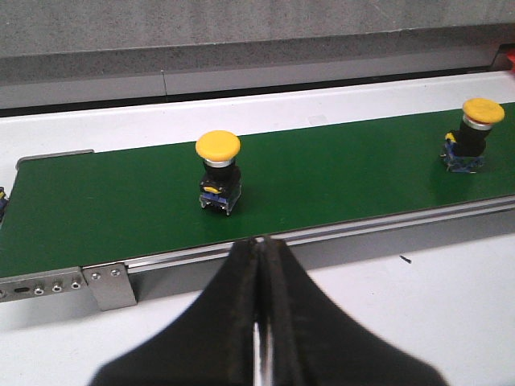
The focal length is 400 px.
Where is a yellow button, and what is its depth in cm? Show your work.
Location: (219, 145)
Edge pixels: (195, 146), (240, 146)
Apparent span = 240 - 195 = 45 px
Real span ≈ 3.8 cm
Distance from the camera = focal length · real span / apparent span = 400 · 3.8 / 45 = 33.8 cm
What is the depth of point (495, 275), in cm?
41.9
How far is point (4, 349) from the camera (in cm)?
35.0
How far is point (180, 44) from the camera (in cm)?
57.8
